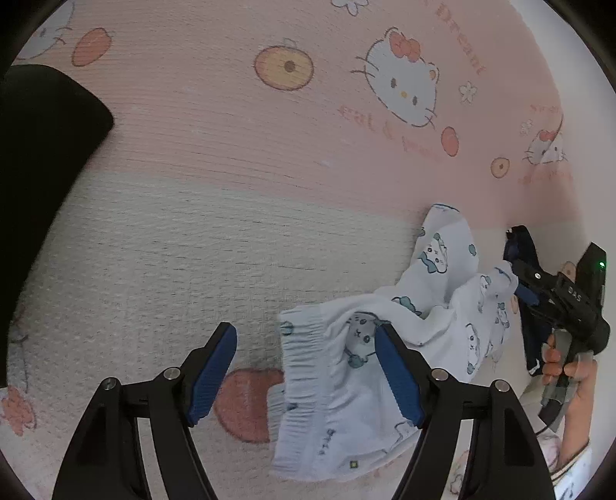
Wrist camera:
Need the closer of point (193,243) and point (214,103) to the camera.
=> point (193,243)
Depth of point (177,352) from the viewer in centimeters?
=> 12.5
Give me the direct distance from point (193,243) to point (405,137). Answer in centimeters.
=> 31.7
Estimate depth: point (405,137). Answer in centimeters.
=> 29.4
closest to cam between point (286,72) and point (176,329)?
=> point (176,329)
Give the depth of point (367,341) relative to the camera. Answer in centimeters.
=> 12.4
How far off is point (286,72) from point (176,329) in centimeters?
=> 27.9
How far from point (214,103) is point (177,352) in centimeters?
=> 22.1
